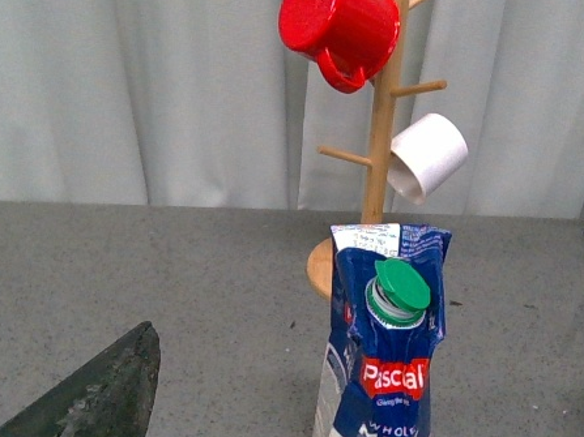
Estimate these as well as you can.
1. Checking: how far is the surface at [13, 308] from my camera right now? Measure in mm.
The depth is 525 mm.
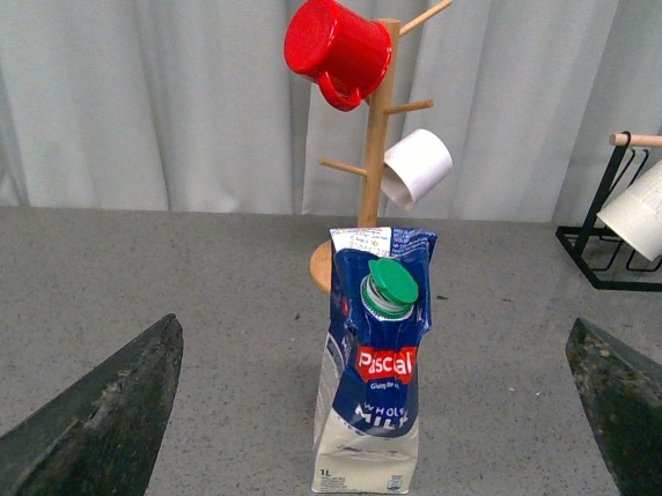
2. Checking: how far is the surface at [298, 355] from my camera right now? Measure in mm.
The depth is 466 mm.
